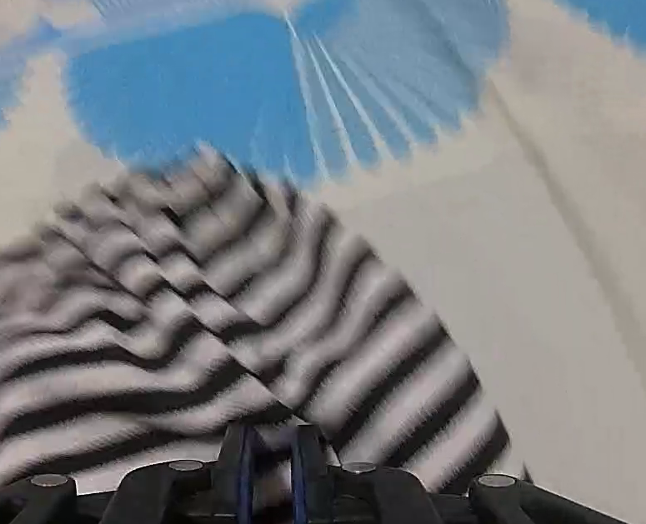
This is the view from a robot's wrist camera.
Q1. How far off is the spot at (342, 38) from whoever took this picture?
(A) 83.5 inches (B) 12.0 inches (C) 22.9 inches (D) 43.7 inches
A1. (B)

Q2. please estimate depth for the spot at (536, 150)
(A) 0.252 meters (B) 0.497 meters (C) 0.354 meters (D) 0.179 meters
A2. (A)

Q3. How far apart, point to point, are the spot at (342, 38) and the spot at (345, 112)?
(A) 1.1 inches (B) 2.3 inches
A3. (B)

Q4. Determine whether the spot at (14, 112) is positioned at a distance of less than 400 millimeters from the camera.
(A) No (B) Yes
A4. (B)

